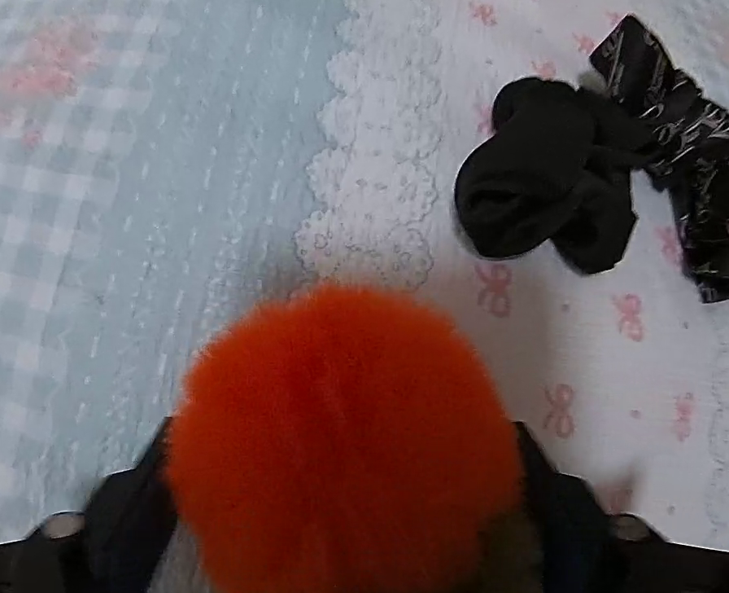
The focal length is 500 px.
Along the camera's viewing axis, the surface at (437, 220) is 0.15 meters out.
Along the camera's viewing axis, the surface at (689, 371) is 0.14 meters out.
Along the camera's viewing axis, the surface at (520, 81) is 0.16 meters out.
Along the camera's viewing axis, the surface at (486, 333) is 0.14 meters out.
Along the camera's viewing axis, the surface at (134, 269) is 0.13 meters out.
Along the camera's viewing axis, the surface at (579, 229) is 0.14 meters out.
